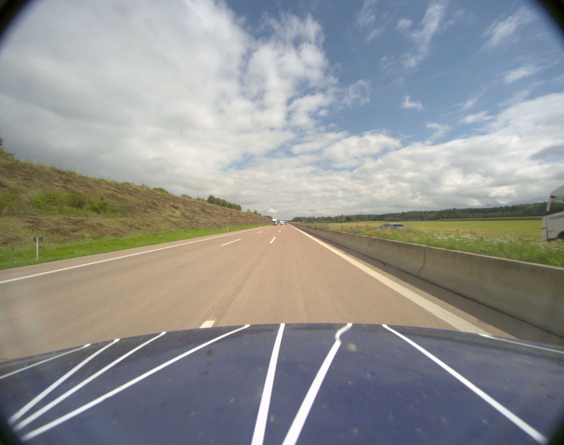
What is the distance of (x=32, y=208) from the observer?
15.2m

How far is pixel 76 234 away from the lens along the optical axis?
1596cm

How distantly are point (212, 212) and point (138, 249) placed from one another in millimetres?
46557

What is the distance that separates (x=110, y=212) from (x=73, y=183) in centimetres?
705

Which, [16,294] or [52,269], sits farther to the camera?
[52,269]

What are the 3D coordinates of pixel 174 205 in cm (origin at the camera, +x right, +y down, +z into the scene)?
(-2256, -404, 4112)

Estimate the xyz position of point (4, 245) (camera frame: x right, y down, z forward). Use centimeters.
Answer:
(-1630, 120, 1158)

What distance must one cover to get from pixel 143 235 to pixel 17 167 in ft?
42.6

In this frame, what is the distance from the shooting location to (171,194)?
1952 inches

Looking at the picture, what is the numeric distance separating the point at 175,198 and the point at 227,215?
2355cm

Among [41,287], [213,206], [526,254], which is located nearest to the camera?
[526,254]

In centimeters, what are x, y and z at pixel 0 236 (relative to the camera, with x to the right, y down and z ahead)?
(-1686, 73, 1183)

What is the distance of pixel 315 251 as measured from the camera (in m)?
11.1

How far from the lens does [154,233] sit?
79.2 ft

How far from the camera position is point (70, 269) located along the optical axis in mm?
8265

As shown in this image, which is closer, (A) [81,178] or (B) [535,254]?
(B) [535,254]

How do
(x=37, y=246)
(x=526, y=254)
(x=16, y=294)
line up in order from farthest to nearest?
1. (x=37, y=246)
2. (x=16, y=294)
3. (x=526, y=254)

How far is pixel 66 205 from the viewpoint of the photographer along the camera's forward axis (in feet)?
58.6

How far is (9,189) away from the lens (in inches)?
626

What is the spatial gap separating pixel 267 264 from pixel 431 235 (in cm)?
614

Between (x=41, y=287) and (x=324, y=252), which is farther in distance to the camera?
(x=324, y=252)

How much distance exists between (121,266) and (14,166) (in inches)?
942

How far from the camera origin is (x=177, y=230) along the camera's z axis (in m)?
29.8
